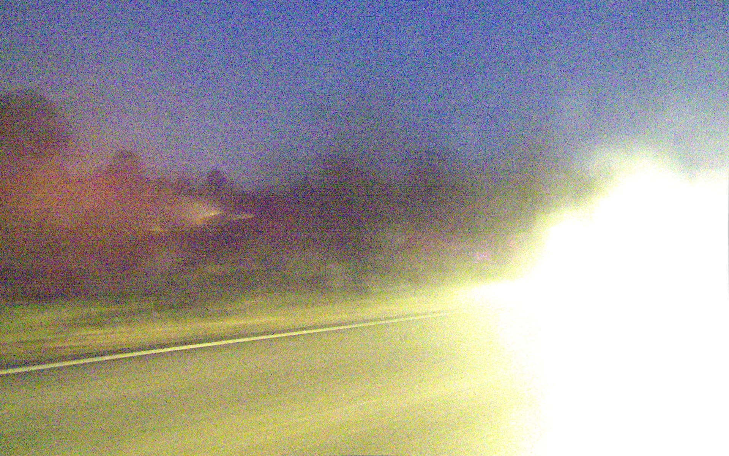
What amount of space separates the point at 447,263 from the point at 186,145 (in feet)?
25.6

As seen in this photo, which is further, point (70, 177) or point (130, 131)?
point (130, 131)

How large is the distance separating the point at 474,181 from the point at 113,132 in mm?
10410

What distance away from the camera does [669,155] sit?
62.1 feet

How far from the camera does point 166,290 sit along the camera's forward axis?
739 cm

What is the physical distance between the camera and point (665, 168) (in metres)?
19.9

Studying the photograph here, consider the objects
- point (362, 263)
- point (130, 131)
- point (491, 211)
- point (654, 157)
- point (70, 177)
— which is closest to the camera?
point (70, 177)

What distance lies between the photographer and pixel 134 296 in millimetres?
6960

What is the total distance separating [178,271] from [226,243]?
1153 mm

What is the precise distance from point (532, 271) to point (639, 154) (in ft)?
42.7

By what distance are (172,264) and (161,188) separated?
1.58 m

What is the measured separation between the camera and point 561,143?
50.7ft

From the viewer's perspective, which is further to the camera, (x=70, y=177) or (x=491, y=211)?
(x=491, y=211)

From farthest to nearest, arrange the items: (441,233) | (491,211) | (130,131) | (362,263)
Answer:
(491,211) → (441,233) → (362,263) → (130,131)

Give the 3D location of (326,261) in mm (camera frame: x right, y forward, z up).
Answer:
(-1058, 9782, -766)

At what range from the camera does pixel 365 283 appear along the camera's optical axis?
937 cm

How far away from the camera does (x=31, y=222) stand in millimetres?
7356

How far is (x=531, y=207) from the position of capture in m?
14.6

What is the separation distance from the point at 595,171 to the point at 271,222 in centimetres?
1566

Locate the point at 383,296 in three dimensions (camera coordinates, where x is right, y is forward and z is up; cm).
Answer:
(36, 824, -140)

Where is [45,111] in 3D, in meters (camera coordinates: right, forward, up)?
(-6.09, 7.08, 2.17)

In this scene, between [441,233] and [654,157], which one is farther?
[654,157]

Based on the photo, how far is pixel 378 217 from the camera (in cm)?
1083
